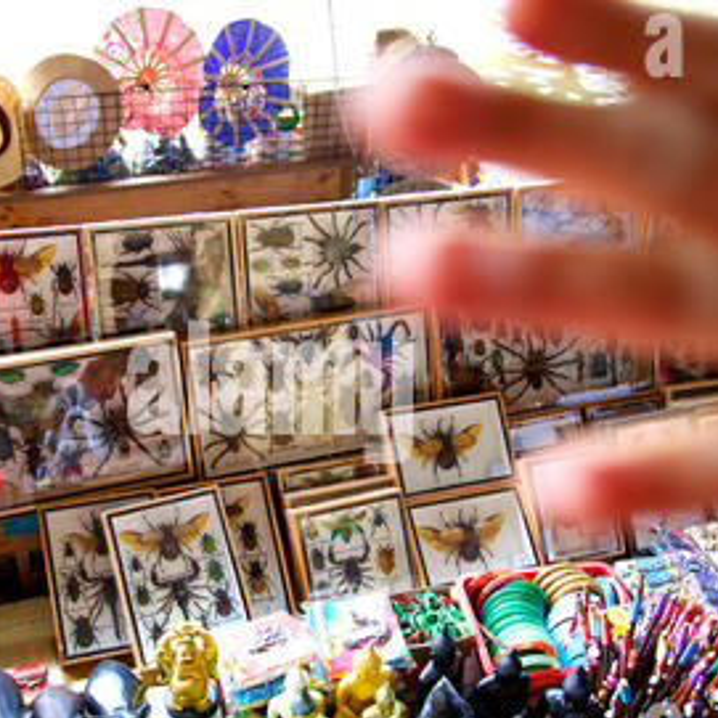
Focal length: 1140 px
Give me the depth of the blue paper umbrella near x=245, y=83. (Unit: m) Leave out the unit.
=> 2.62
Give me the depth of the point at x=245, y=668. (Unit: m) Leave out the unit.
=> 1.74
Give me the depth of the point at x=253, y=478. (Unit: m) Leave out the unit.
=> 2.07
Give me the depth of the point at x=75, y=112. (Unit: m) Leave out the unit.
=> 2.54
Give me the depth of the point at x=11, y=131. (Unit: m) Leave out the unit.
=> 2.53
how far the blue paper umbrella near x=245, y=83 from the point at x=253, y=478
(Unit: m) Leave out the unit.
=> 1.04
